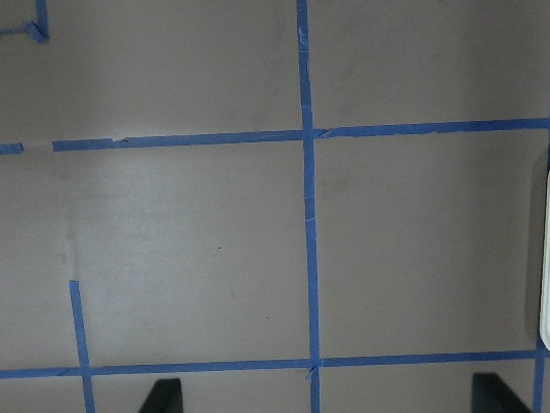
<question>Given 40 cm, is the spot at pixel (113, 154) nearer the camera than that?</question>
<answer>No.</answer>
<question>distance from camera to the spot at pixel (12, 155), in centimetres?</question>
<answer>48 cm.</answer>
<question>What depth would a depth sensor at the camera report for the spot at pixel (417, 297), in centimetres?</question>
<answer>48 cm.</answer>
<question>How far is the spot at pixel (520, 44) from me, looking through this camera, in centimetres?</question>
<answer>44 cm.</answer>
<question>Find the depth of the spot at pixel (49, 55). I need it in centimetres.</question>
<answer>46 cm.</answer>
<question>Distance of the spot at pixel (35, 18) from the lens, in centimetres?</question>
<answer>45 cm.</answer>
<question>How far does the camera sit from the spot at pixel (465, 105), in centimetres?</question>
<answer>45 cm.</answer>
